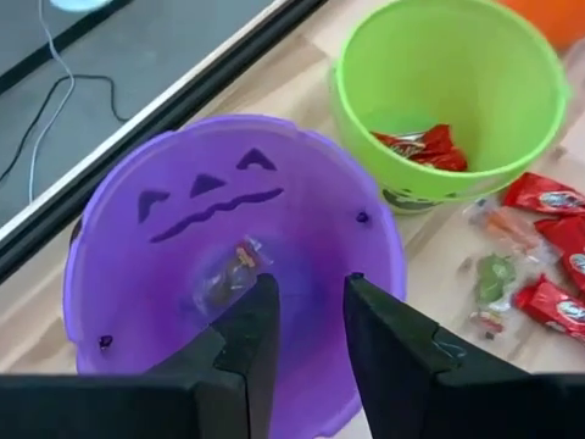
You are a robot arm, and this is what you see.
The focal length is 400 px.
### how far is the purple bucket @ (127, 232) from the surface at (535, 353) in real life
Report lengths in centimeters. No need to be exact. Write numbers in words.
thirty-two centimetres

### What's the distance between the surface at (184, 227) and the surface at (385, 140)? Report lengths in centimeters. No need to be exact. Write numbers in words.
nineteen centimetres

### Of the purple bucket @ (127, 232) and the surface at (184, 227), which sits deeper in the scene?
the surface at (184, 227)

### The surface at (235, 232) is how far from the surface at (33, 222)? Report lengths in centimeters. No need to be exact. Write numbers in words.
seventeen centimetres

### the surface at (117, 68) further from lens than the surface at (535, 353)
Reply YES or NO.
YES

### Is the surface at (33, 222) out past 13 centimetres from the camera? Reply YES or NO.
YES

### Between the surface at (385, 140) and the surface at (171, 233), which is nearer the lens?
the surface at (171, 233)

